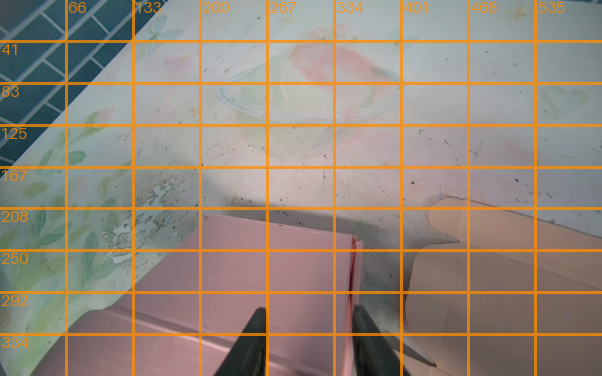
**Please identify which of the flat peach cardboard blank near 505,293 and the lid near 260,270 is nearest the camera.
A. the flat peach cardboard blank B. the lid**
B.

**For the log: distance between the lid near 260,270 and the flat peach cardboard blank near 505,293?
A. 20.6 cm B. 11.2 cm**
A.

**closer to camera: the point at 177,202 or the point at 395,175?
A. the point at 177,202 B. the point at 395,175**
B.

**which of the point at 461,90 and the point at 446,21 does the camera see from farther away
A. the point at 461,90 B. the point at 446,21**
B.

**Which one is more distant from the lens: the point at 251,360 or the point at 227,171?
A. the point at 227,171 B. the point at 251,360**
A.

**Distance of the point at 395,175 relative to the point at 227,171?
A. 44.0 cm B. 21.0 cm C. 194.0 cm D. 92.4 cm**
B.

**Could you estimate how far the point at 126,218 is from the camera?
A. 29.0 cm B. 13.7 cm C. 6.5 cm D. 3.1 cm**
A.

